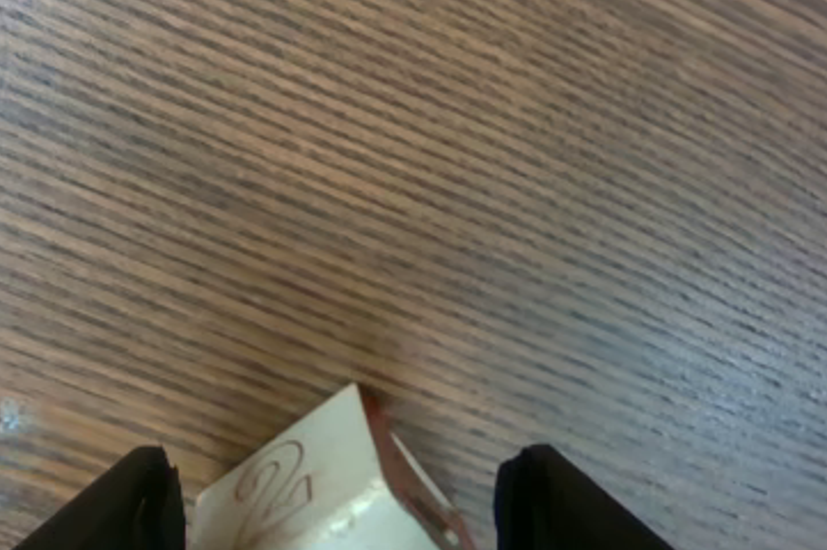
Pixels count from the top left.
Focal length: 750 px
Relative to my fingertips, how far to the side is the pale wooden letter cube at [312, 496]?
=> left: 0.4cm
